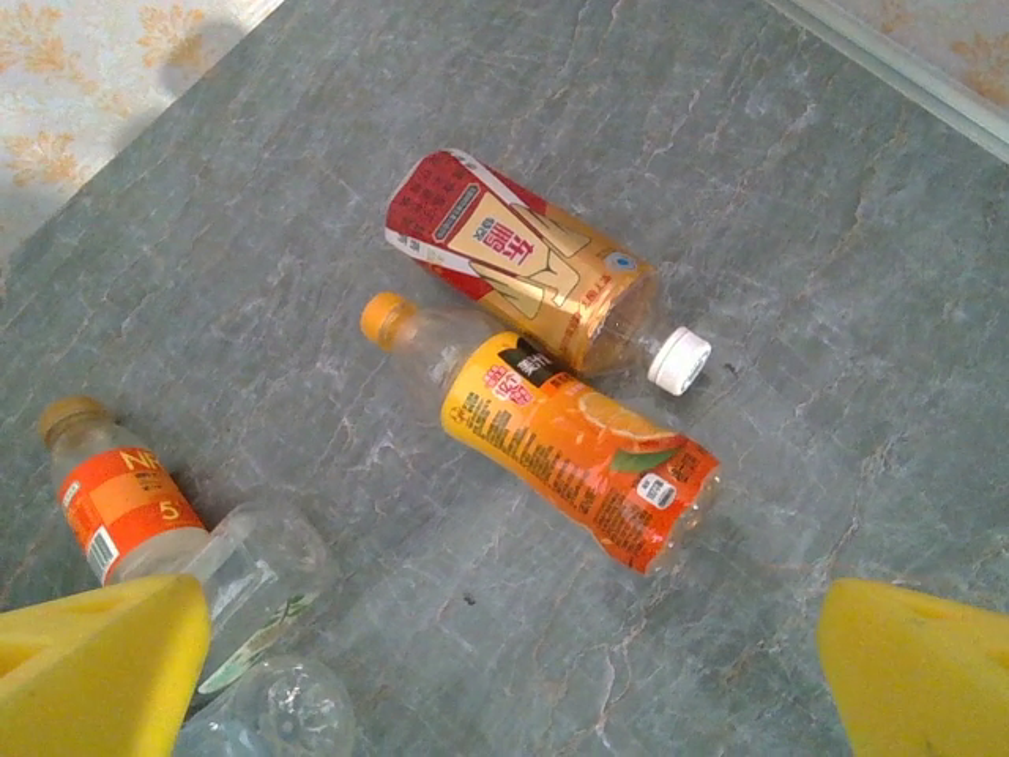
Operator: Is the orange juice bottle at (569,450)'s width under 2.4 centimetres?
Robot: no
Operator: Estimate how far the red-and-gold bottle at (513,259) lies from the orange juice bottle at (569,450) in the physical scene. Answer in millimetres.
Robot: 97 millimetres
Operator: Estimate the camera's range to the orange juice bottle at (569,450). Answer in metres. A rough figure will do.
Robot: 0.27 metres
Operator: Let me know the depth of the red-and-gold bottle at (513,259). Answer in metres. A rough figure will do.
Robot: 0.30 metres
